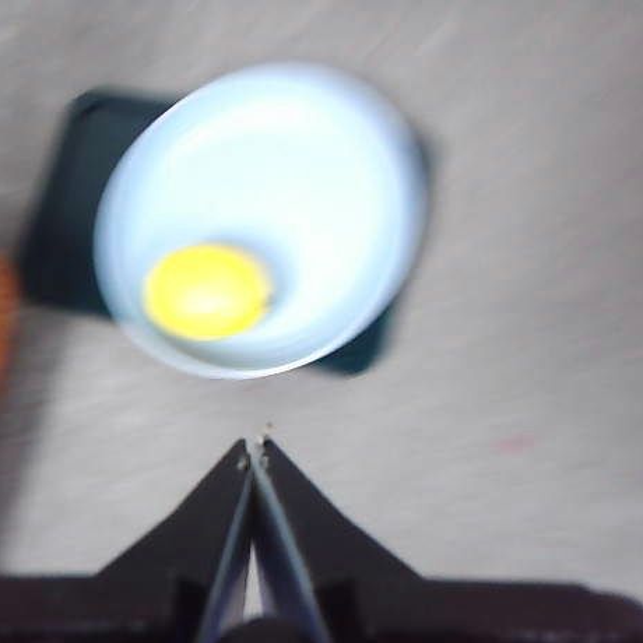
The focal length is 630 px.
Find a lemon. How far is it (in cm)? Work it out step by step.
Location: (207, 291)
Opposite edges: (207, 243), (207, 340)
Apparent size = 340 - 243 = 97 px
Actual size ≈ 5.7 cm
Distance from the camera = focal length * actual size / apparent size = 630 * 5.7 / 97 = 37.0 cm
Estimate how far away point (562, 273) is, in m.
0.378
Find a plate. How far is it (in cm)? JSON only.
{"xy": [299, 181], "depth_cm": 41.0}
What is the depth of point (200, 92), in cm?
41.2
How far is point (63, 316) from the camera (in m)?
0.442
